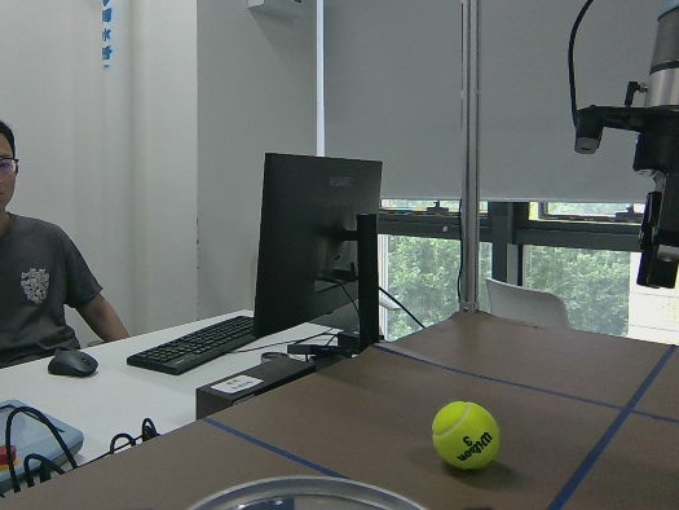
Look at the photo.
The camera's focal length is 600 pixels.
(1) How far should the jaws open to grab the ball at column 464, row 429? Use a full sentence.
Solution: Edge to edge, the ball at column 464, row 429 spans 68 millimeters.
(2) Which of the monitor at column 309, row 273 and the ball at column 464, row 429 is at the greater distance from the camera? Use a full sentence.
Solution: Comparing how far the monitor at column 309, row 273 and the ball at column 464, row 429 are from the camera, the farther is the monitor.
